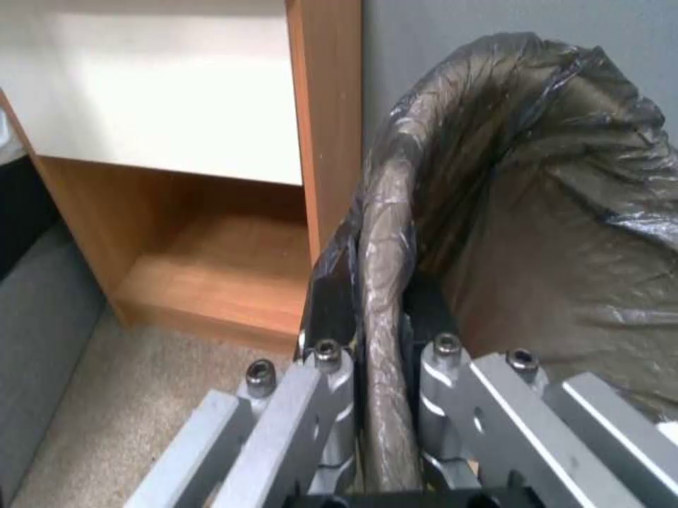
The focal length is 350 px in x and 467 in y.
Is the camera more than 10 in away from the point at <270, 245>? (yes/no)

yes

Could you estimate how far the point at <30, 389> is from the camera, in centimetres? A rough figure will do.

45 cm

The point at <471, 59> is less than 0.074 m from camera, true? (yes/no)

no

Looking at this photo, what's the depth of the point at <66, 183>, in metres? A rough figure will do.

0.43 m

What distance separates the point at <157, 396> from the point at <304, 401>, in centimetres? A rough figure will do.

51 cm

